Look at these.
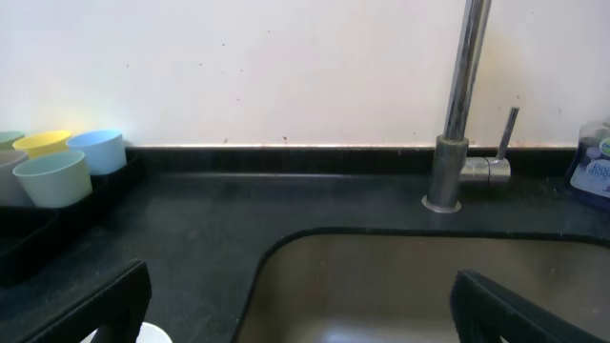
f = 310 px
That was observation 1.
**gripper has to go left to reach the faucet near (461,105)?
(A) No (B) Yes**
A

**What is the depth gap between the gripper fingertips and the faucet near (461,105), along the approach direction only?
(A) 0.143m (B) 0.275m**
B

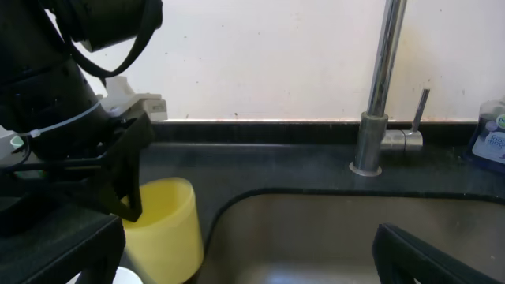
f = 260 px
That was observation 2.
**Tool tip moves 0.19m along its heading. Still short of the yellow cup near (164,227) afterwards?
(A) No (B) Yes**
A

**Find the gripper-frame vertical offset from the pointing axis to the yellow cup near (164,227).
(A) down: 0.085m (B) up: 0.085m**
A

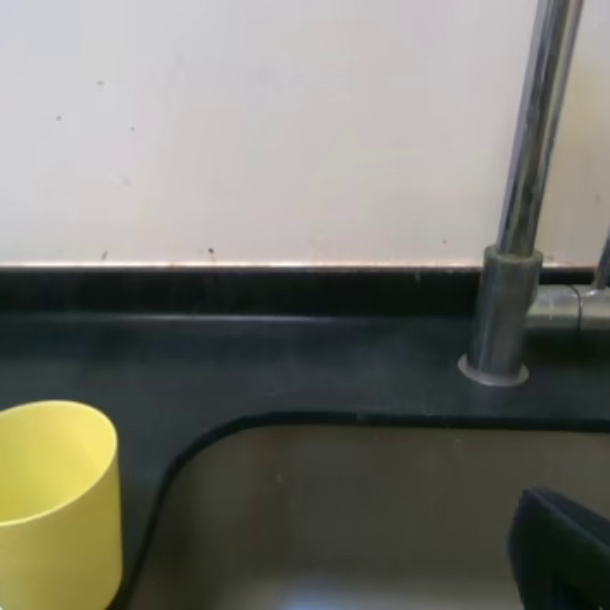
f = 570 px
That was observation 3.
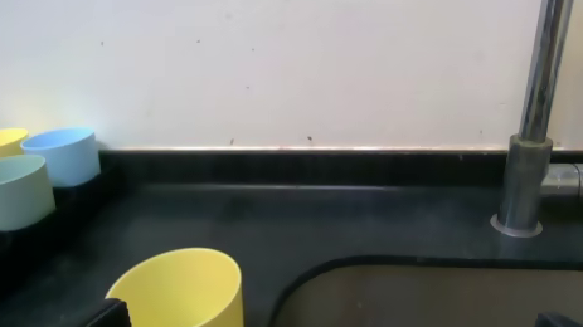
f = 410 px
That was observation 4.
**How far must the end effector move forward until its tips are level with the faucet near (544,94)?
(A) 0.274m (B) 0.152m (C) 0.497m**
A

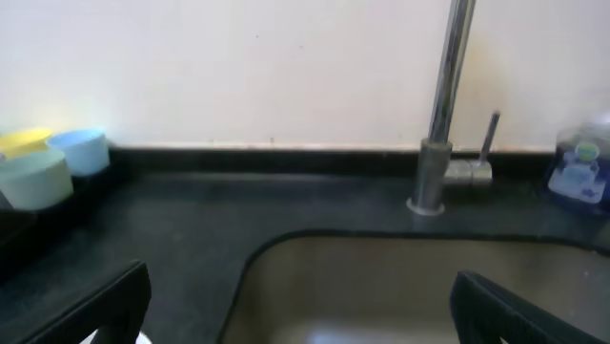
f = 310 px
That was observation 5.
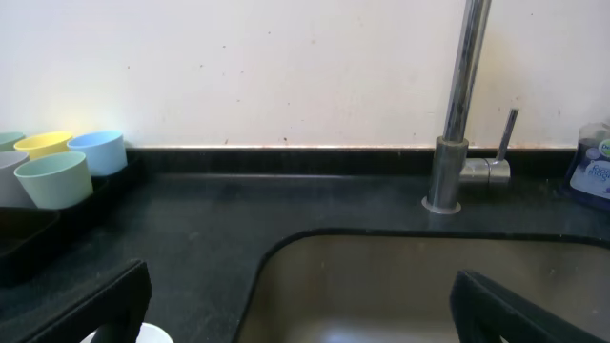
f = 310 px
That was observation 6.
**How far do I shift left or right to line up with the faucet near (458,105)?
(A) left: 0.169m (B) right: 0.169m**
B

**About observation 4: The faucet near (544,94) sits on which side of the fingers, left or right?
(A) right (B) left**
A

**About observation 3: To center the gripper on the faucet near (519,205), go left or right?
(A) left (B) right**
B

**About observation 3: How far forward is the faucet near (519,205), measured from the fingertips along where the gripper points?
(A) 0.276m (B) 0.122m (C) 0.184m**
A

